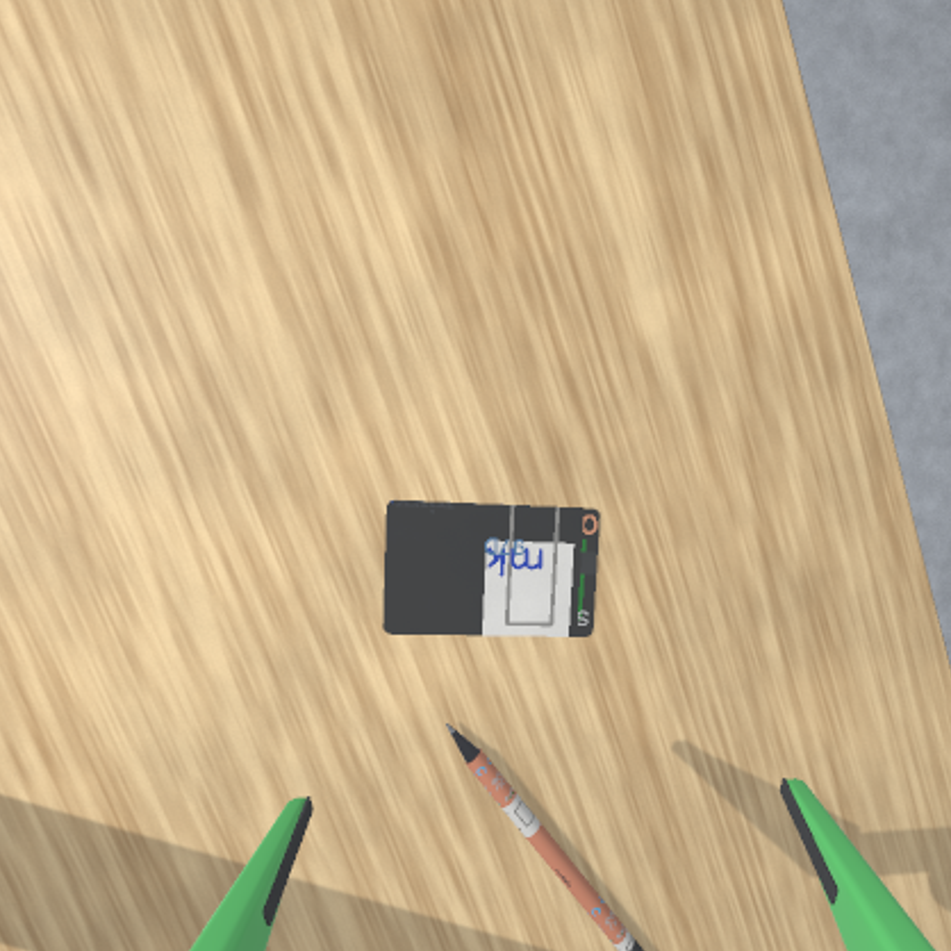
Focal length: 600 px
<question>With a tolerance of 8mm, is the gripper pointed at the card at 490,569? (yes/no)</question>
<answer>No.</answer>
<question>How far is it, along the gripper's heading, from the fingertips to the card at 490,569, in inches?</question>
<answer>The card at 490,569: 4.4in.</answer>
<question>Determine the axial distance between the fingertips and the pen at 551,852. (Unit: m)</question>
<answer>Close to 0.067m.</answer>
